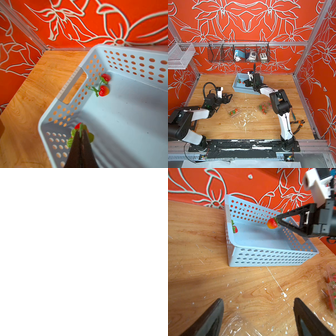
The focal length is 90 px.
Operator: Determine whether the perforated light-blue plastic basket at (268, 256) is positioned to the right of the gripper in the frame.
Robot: yes
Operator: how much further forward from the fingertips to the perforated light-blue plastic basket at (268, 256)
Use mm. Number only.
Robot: 147
